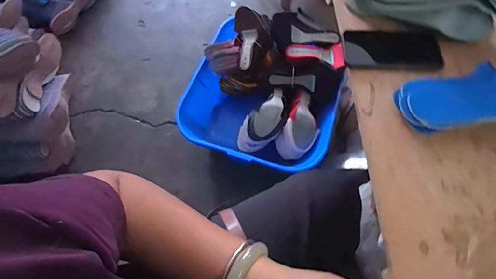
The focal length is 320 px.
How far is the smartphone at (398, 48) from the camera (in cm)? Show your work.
Edge pixels: (343, 50), (441, 52)
True size across the line of sight ≈ 16.8 cm
Size in the image = √((441 − 343)² + (52 − 50)²) = 98 px
Depth = focal length × true size / size in the image = 320 × 16.8 / 98 = 54.9 cm
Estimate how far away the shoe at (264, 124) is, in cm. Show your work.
Edge pixels: (237, 146), (286, 98)
True size across the line of sight ≈ 24.1 cm
Size in the image = √((286 − 237)² + (146 − 98)²) = 69 px
Depth = focal length × true size / size in the image = 320 × 24.1 / 69 = 111.8 cm
